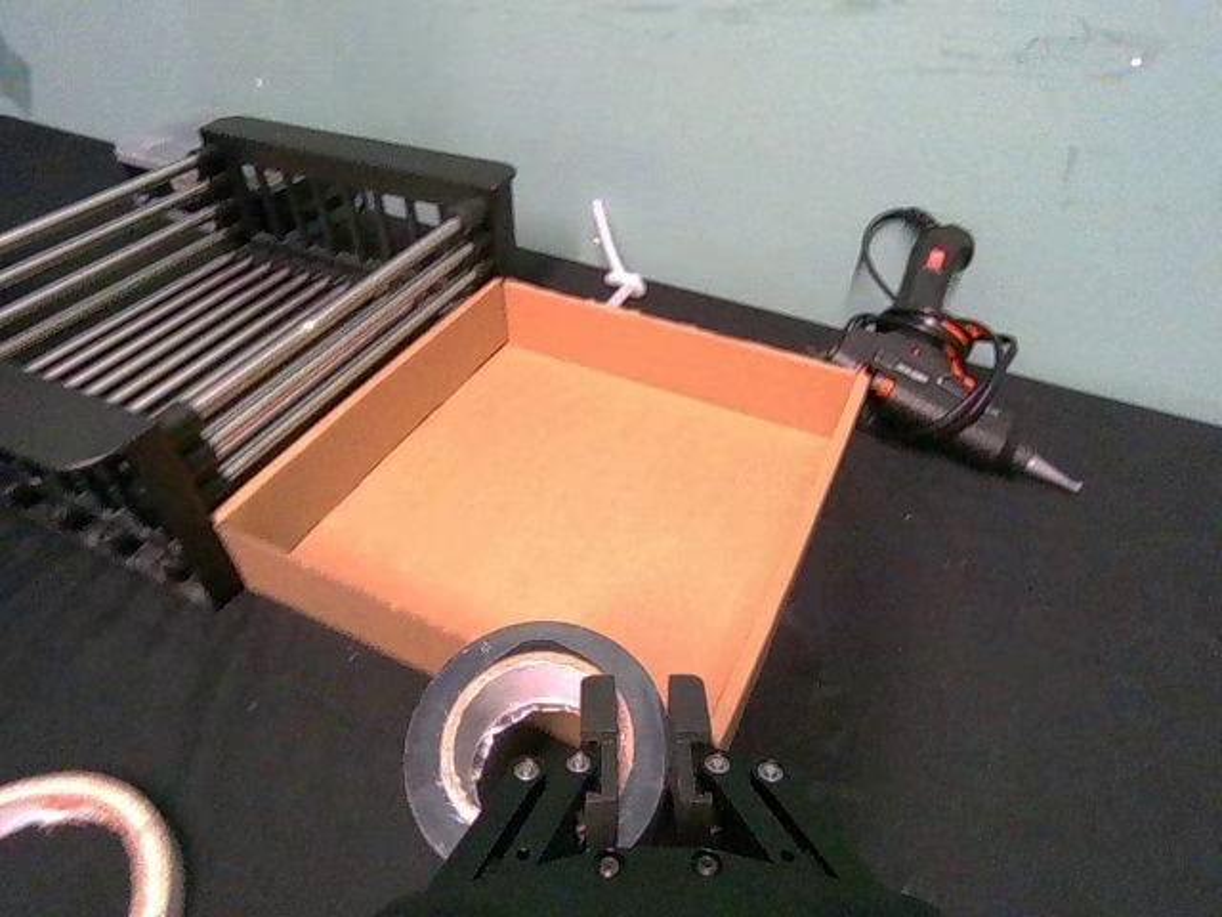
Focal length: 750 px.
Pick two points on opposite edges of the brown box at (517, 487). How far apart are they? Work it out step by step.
Real span: about 20.1 cm
Edge pixels: (309, 433), (796, 561)
Apparent span = sqrt((796 - 309)^2 + (561 - 433)^2) = 504 px
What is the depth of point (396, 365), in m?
0.345
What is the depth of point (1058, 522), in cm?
32.6
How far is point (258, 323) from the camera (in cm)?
41.7
